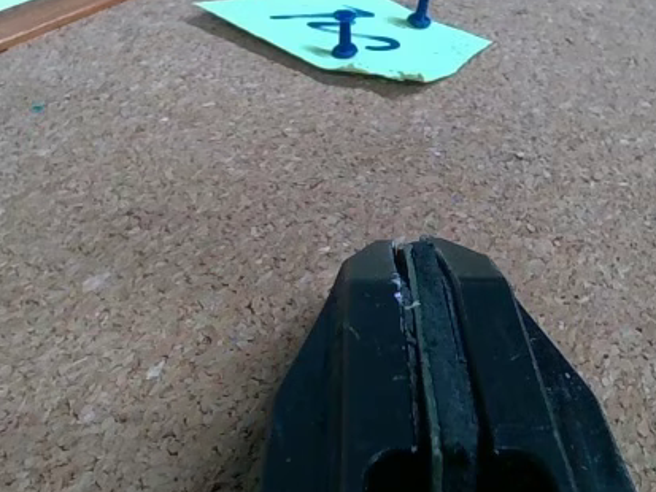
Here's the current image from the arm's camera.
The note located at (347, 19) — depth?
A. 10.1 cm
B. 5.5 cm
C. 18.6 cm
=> C
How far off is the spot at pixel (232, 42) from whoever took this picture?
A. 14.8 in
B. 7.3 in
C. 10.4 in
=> B
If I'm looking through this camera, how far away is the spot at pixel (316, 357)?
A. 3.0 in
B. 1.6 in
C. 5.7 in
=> A
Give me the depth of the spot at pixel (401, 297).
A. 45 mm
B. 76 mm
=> B
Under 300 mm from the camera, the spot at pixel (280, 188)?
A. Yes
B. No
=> A
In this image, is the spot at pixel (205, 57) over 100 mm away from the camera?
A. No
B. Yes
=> B
